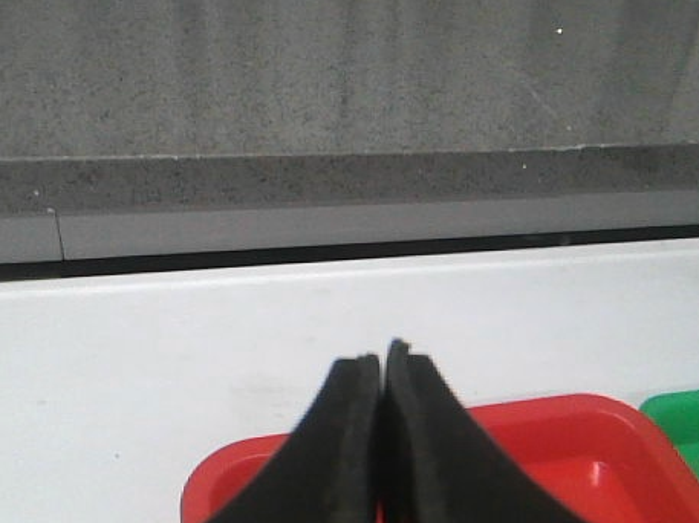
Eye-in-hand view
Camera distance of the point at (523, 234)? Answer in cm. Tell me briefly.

62.3 cm from the camera.

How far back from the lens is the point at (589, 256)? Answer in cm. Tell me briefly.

Around 61.4 cm.

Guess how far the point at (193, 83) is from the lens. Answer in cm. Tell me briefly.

About 59.9 cm from the camera.

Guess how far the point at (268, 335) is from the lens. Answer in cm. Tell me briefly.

Somewhere near 51.3 cm.

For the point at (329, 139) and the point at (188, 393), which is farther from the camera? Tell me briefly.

The point at (329, 139) sits farther back.

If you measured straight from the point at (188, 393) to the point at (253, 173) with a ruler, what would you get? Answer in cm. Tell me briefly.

Best guess: 15.6 cm.

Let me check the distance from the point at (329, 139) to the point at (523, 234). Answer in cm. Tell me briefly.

Around 19.2 cm.

